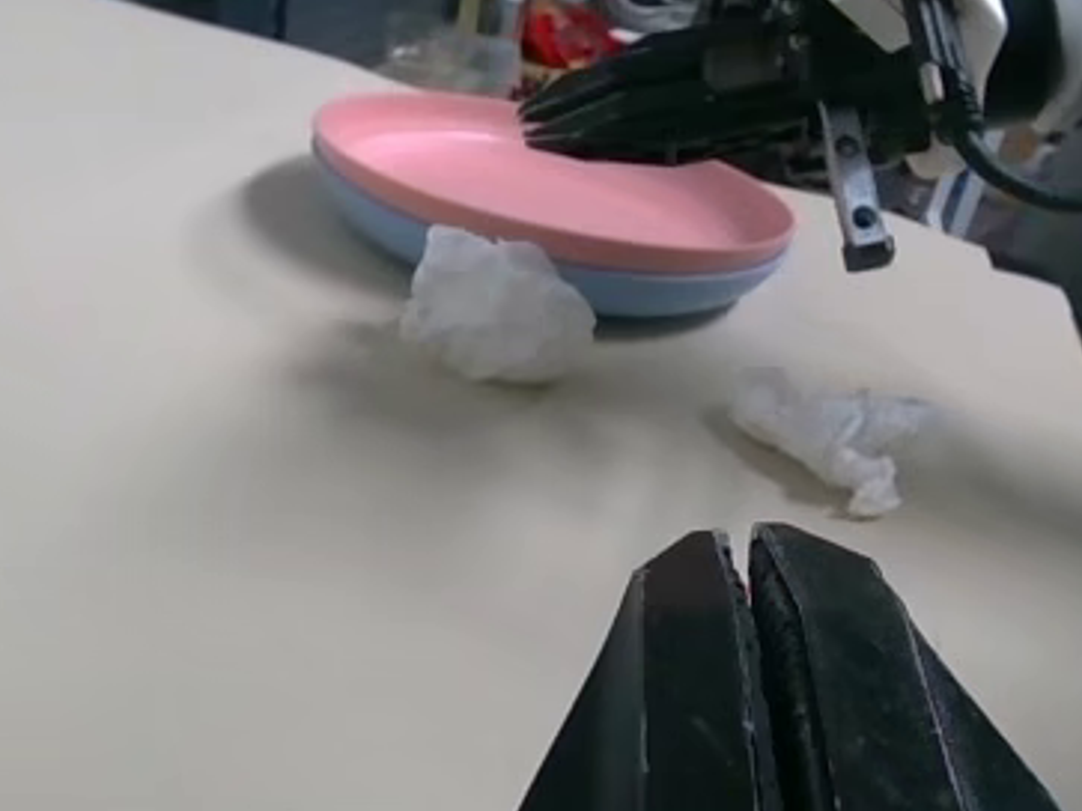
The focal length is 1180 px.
<question>Give the depth of the white tissue at column 490, row 311 relative to the camera. (Unit: centimeters) Answer in JSON.</question>
<answer>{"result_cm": 35.6}</answer>
<question>narrower than 3.6 cm, the white tissue at column 490, row 311? Answer in JSON.</question>
<answer>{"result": false}</answer>
<question>Say the depth of the light blue plate. (Unit: centimeters) Answer in JSON.</question>
<answer>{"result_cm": 40.9}</answer>
